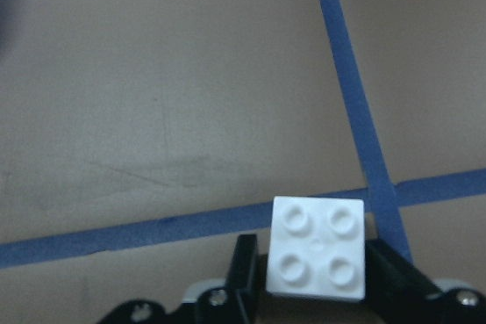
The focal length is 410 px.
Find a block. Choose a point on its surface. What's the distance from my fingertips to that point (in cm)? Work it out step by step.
Where the fingertips would meet: pixel (312, 261), depth ~ 16.0 cm
Block: pixel (317, 248), depth ~ 13.2 cm
Forward = object depth - fingertip depth = 13.2 - 16.0 = -2.8 cm
Right of the fingertips ~ -0.1 cm
Down from the fingertips ~ -1.4 cm
Total distance = sqrt(forward**2 + right**2 + down**2) = sqrt((-2.8)**2 + (-0.1)**2 + (-1.4)**2) = 3.1 cm
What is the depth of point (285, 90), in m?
0.192
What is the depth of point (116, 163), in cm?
18.3
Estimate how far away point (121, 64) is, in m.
0.208
